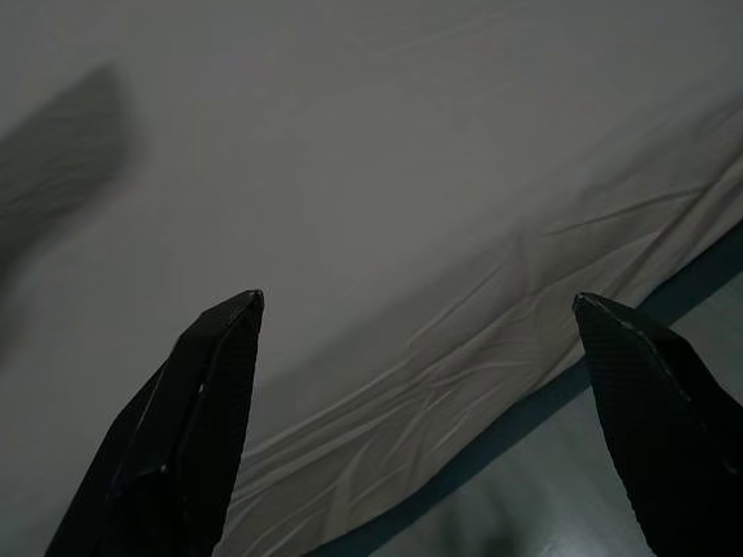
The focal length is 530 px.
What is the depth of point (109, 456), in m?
0.07
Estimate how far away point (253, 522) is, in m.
0.34
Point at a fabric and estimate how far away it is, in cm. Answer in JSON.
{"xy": [496, 134], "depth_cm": 38.0}
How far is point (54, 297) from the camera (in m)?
0.36
